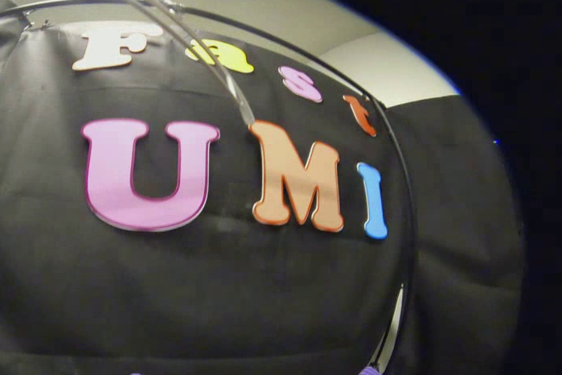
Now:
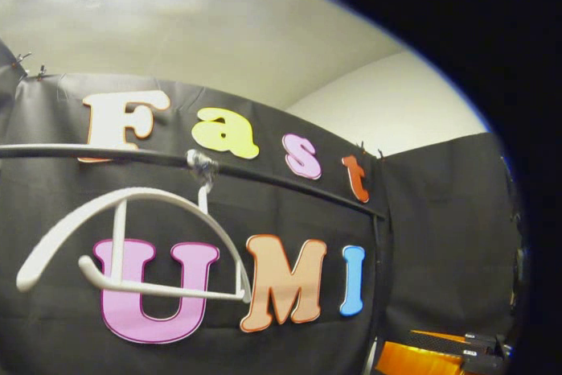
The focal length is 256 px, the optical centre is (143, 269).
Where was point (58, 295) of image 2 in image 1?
[38, 171]
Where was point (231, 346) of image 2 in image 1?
[243, 244]
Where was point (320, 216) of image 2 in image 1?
[327, 128]
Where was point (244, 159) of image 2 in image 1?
[238, 72]
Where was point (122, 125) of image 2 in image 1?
[117, 47]
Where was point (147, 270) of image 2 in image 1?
[139, 148]
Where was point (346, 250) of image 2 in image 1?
[361, 167]
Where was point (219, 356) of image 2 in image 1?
[229, 255]
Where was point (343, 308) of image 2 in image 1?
[368, 228]
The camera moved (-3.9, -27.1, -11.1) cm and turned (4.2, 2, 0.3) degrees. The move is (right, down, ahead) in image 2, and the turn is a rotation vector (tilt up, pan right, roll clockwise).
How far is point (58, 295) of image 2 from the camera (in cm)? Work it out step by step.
Match in image 1: (38, 171)
Lens distortion: too large to triangulate
Depth ≈ 60.5 cm
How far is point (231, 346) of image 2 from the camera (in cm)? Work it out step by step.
Match in image 1: (243, 244)
Lens distortion: too large to triangulate
Depth ≈ 66.2 cm
